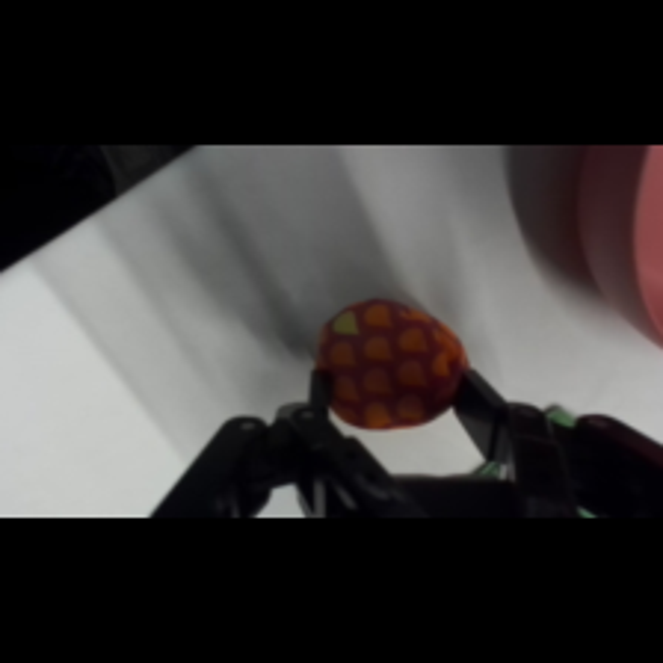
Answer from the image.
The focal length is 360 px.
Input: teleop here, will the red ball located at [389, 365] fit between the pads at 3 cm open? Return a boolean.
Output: False
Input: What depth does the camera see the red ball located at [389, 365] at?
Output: 0.144 m
